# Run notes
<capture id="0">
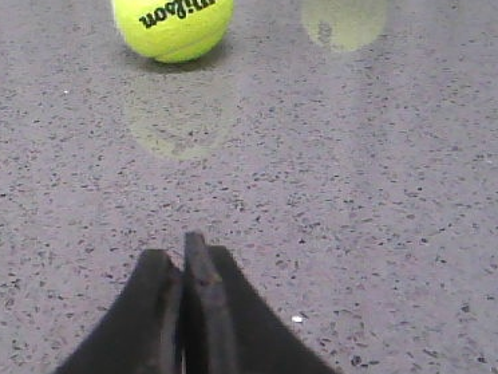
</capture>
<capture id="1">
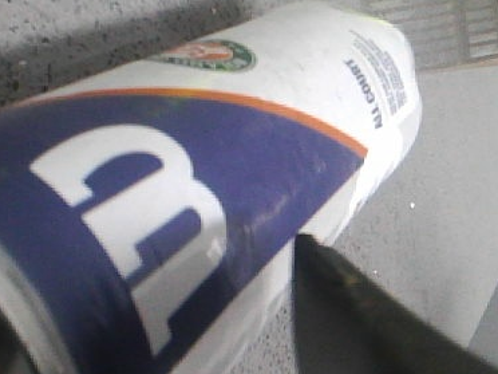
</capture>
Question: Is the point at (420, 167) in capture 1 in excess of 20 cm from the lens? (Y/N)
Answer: Y

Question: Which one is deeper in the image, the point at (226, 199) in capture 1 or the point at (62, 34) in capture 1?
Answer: The point at (62, 34) in capture 1

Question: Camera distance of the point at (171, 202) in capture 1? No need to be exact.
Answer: Approximately 11 cm

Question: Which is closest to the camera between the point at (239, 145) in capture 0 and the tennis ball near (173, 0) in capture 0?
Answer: The point at (239, 145) in capture 0

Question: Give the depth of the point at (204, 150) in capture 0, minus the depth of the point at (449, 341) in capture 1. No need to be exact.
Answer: 20 cm

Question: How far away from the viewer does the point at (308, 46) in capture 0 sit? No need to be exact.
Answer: Approximately 39 cm

